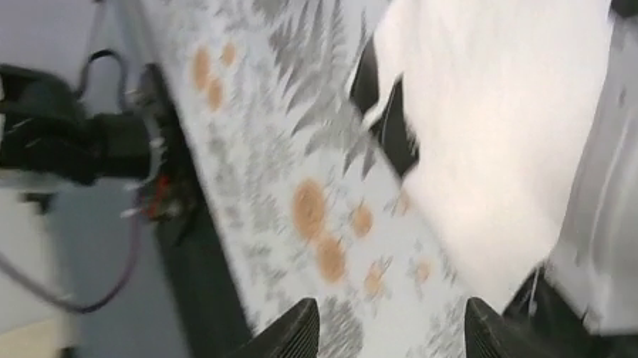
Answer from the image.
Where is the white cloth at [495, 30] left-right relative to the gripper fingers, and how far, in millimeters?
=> right 41 mm
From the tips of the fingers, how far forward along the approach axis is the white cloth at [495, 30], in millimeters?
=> about 128 mm
